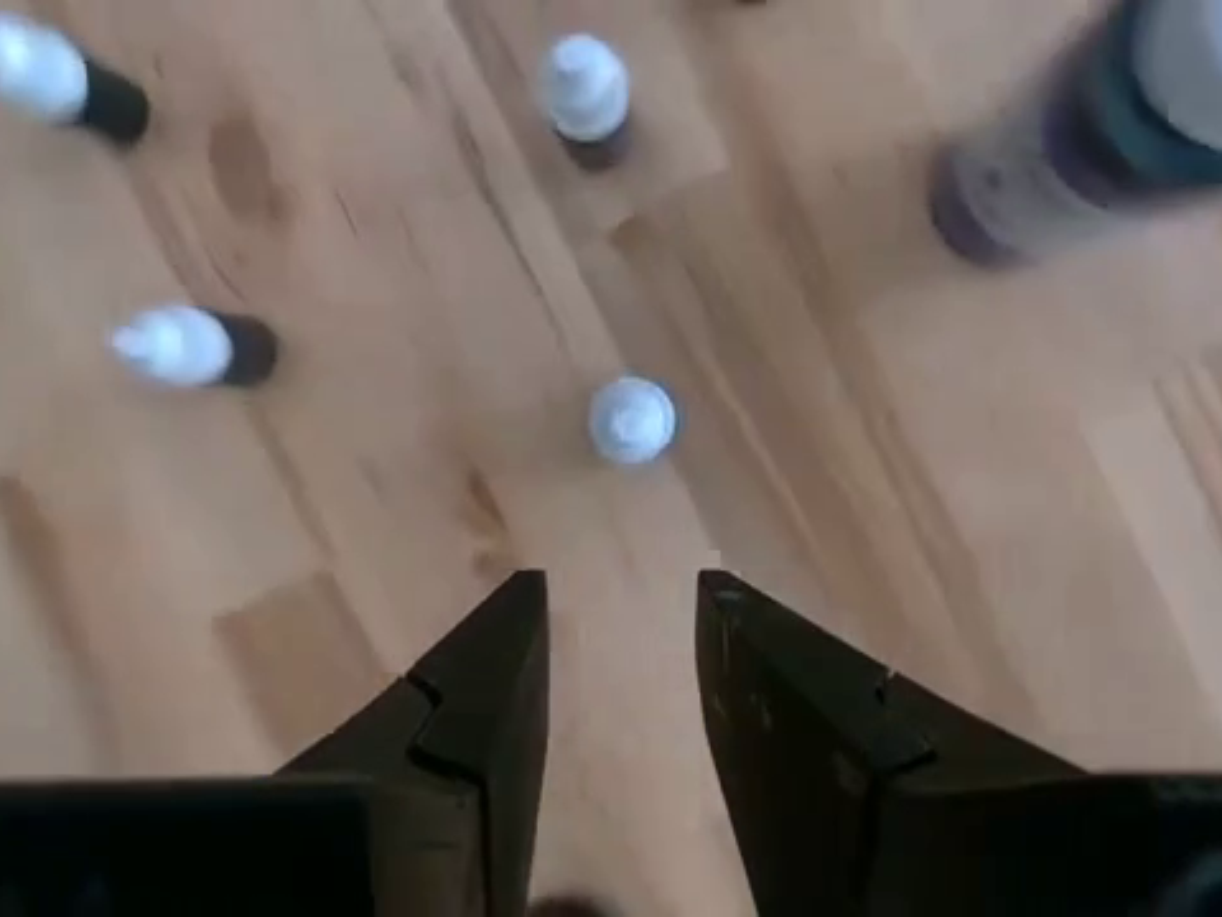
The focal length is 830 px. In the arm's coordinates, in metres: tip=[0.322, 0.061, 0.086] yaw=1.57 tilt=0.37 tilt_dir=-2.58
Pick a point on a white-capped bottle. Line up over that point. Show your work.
White-capped bottle: at (630, 419)
Where the gripper would land: (665, 518)
Gap right in the picture ≈ -0.004 m
Gap up in the picture ≈ 0.025 m
Picture right, in the arm's axes = (cos(yaw), sin(yaw)) = (cos(1.57), sin(1.57)) = (0.001, 1.000)
Picture up, in the arm's axes = (-sin(yaw), cos(yaw)) = (-1.000, 0.001)
Move = gap right * picture right + gap up * picture up = -0.004 * (0.001, 1.000) + 0.025 * (-1.000, 0.001) = (-0.025, -0.004) m
Goal = tip + move = (0.322, 0.061) + (-0.025, -0.004) = (0.297, 0.057) m
Distance to move = sqrt((-0.025)^2 + (-0.004)^2) = 0.025 m
Lined up to begin with (within 0.02 m)? 0.025 >= 0.02, so no
